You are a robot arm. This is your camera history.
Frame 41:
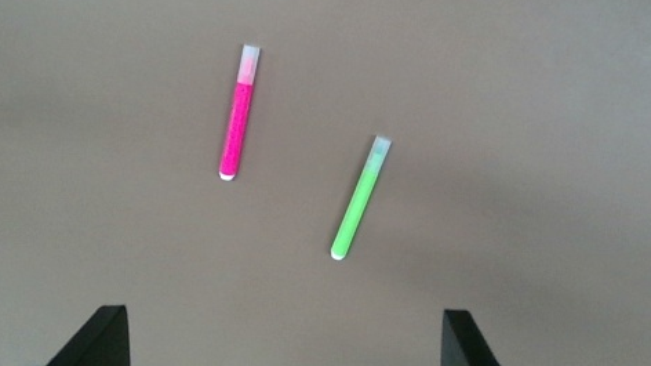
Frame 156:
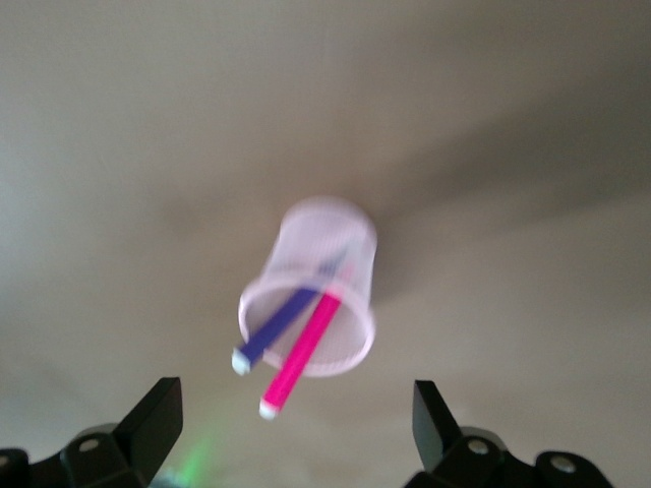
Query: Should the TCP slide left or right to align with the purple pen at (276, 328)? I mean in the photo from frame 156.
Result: left
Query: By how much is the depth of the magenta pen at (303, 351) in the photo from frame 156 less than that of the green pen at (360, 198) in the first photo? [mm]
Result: 244
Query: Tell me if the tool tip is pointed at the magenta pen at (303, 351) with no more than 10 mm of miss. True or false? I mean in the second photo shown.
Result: False.
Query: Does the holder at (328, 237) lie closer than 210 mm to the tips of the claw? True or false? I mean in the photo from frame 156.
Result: True.
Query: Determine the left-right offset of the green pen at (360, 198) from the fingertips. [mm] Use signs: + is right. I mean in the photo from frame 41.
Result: 48
